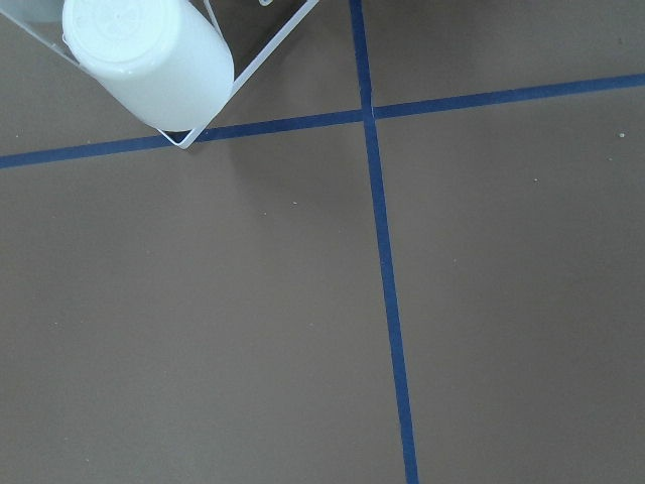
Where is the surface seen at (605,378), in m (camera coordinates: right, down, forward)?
(0.226, 0.107, 0.374)

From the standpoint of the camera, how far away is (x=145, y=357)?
1.266 ft

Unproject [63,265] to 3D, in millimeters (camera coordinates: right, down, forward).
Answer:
(-214, 17, 387)

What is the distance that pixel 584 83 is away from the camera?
371 mm

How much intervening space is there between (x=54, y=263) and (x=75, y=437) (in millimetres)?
145

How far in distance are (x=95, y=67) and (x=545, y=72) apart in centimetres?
32.7

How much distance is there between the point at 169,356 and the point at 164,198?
130 mm

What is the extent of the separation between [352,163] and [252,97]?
0.319 feet

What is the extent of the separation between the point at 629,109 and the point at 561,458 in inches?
11.19

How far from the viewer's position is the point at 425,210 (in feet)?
1.24

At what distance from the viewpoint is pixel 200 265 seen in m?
0.38

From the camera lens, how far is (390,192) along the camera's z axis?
14.86 inches

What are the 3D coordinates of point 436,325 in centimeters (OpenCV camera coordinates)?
(9.2, 6.5, 37.8)

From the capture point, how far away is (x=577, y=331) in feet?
1.23

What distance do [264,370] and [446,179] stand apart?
0.700ft

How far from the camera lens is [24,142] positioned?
386 mm

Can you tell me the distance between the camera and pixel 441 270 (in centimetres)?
37.7

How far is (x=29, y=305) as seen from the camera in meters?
0.39
